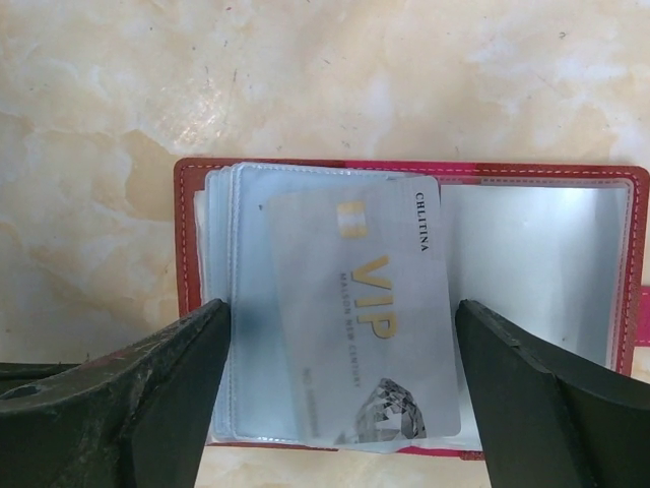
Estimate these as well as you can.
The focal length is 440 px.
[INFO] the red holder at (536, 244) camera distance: 5 in
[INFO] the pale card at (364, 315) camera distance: 5 in
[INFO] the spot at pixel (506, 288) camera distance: 5 in
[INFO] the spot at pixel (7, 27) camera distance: 6 in
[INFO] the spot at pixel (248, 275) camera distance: 6 in
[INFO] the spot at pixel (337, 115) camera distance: 6 in
